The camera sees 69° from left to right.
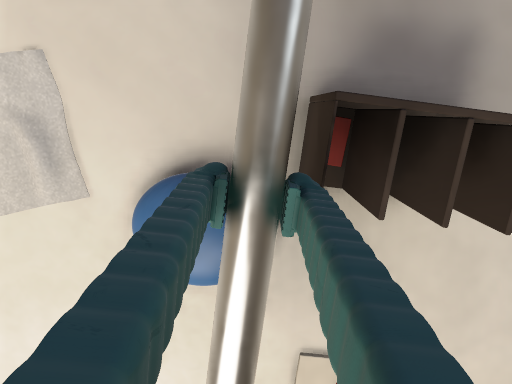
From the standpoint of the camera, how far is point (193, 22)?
0.43m

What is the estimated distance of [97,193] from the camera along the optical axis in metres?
0.47

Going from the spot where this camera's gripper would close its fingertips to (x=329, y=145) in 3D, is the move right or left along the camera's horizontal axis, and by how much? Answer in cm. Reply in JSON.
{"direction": "right", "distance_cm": 6.4}

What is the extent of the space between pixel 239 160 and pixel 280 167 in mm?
31

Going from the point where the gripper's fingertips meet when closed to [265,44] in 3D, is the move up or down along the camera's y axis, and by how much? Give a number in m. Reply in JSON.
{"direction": "up", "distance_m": 0.107}

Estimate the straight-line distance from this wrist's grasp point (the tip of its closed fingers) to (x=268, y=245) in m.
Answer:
0.04

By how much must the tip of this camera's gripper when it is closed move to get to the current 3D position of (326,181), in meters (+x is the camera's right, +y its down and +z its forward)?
(0.090, -0.018, 0.167)

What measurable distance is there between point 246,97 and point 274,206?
8.4cm

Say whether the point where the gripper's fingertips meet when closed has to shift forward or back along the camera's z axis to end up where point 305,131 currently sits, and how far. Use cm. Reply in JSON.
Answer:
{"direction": "forward", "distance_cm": 15.0}

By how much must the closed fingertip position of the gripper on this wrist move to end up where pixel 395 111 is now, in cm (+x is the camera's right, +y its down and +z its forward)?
(12.4, -7.6, 2.5)

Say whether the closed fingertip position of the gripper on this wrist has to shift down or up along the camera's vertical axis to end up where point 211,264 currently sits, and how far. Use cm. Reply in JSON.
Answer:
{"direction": "down", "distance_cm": 7.9}

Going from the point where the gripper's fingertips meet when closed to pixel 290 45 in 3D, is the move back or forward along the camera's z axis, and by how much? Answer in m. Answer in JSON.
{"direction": "back", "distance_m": 0.045}

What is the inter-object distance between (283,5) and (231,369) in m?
0.28

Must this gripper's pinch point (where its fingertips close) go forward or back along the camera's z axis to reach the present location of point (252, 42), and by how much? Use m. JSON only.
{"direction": "back", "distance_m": 0.040}

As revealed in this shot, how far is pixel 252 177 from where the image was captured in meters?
0.28

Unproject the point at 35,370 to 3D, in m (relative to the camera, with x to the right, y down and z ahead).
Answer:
(-0.042, 0.034, 0.071)

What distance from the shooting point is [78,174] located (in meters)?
0.47

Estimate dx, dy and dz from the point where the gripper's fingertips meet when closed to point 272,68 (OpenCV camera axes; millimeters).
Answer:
(12, -91, -43)

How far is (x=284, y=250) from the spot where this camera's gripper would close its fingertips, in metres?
0.21

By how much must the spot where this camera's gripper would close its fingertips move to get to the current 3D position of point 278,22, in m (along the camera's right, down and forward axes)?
(0.016, -0.120, -0.050)
